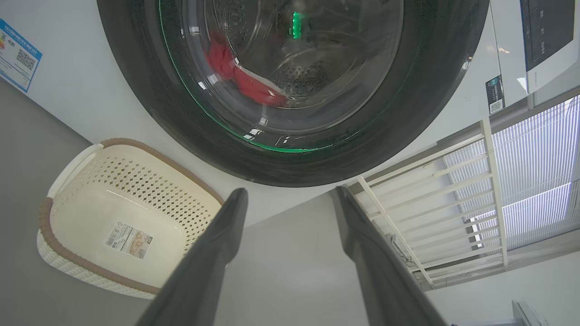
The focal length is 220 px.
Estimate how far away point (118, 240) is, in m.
0.425
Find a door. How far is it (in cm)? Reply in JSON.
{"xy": [408, 113], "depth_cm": 33.1}
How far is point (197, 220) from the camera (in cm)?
52.2
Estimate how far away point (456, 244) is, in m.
1.752
